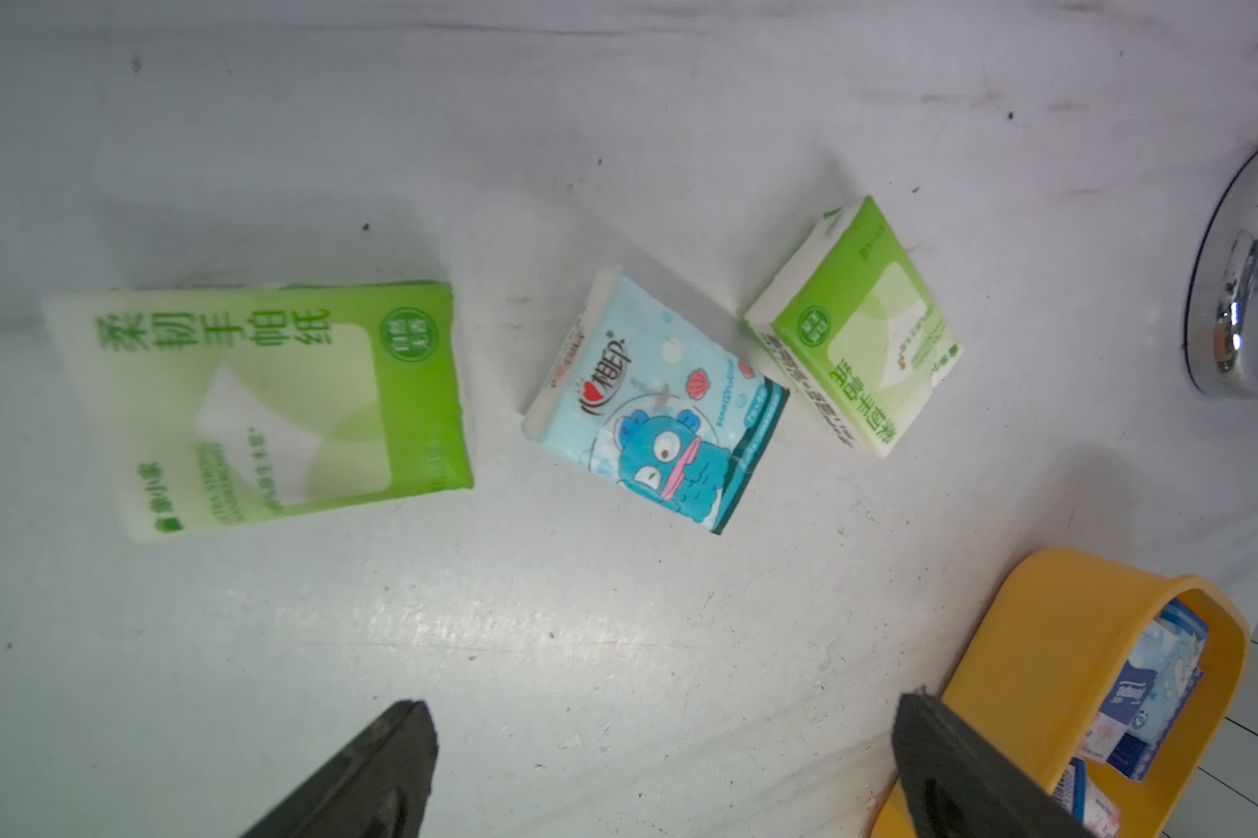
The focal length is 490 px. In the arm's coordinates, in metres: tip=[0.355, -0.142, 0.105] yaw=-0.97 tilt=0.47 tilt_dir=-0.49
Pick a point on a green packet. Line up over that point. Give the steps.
Green packet: at (268, 402)
Spot straight below the gripper: (541, 530)
Offset right in the picture ≈ -0.064 m
Offset up in the picture ≈ 0.052 m
Picture right, in the arm's axes = (cos(yaw), sin(yaw)) = (cos(-0.97), sin(-0.97)) = (0.565, -0.825)
Picture up, in the arm's axes = (-sin(yaw), cos(yaw)) = (0.825, 0.565)
Move = offset right × picture right + offset up × picture up = -0.064 × (0.565, -0.825) + 0.052 × (0.825, 0.565) = (0.007, 0.082) m
Goal = tip + move = (0.355, -0.142) + (0.007, 0.082) = (0.362, -0.060) m
Distance to move = √(0.007² + 0.082²) = 0.082 m
Lined up already (within 0.02 m)? 0.082 ≥ 0.02, so no
